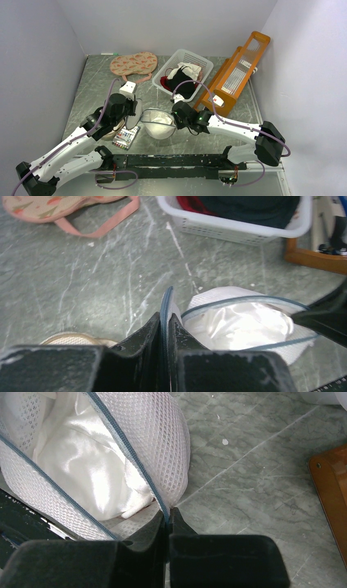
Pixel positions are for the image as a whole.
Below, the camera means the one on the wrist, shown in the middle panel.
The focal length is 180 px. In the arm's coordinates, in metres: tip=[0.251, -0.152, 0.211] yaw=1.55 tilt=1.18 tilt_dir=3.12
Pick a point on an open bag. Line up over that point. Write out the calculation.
Open bag: pixel (241, 327)
Where the gripper would land: (167, 334)
Offset right in the image ≈ 0.110 m
Offset up in the image ≈ 0.004 m
Image right, in the arm's axes = (cos(yaw), sin(yaw)) = (cos(1.55), sin(1.55)) = (0.021, 1.000)
Image up, in the arm's axes = (-sin(yaw), cos(yaw)) = (-1.000, 0.021)
Move = offset right × image right + offset up × image up = 0.110 × (0.021, 1.000) + 0.004 × (-1.000, 0.021) = (-0.002, 0.110) m
Goal = tip + move = (0.251, -0.152) + (-0.002, 0.110) = (0.249, -0.042) m
Distance to move = √((-0.002)² + 0.110²) = 0.110 m
Lined up before moving (within 0.02 m)? 0.110 ≥ 0.02, so no
